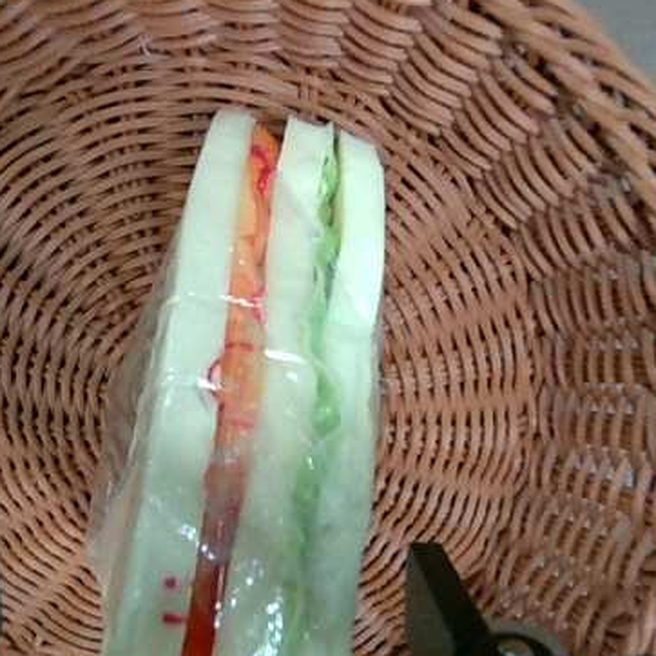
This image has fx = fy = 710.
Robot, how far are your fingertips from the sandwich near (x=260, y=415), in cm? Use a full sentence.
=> The sandwich near (x=260, y=415) sits 4.4 centimetres from the gripper's fingertips.
